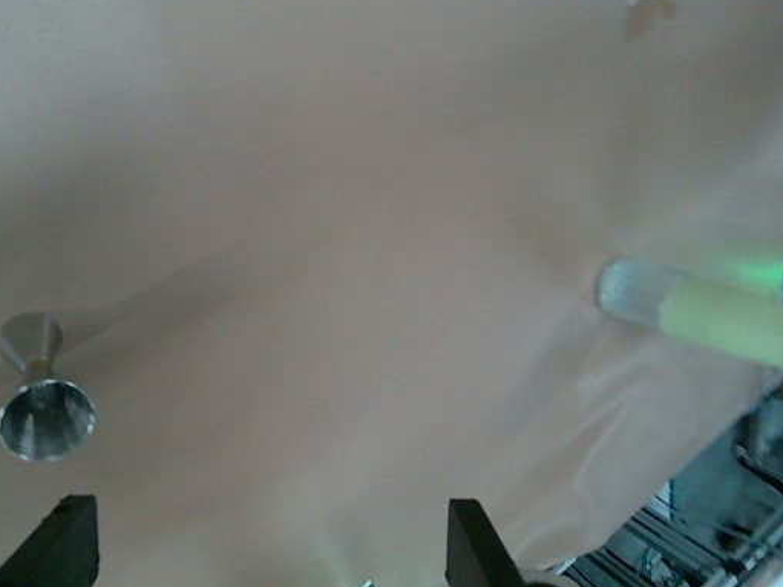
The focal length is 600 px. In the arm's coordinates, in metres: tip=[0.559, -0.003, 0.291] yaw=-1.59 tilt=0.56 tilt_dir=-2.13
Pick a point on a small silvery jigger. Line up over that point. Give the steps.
Small silvery jigger: pixel (42, 393)
Going straight down, the gripper lands at: (93, 241)
Error right in the image: about -0.051 m
Error up in the image: about -0.063 m
Image right, in the arm's axes = (cos(yaw), sin(yaw)) = (cos(-1.59), sin(-1.59)) = (-0.019, -1.000)
Image up, in the arm's axes = (-sin(yaw), cos(yaw)) = (1.000, -0.019)
Move = error right * image right + error up * image up = -0.051 * (-0.019, -1.000) + (-0.063) * (1.000, -0.019) = (-0.062, 0.052) m
New position = tip + move = (0.559, -0.003) + (-0.062, 0.052) = (0.497, 0.049) m
Length of the move = sqrt((-0.062)^2 + 0.052^2) = 0.081 m
Already lined up (within 0.02 m)? 0.081 >= 0.02, so no
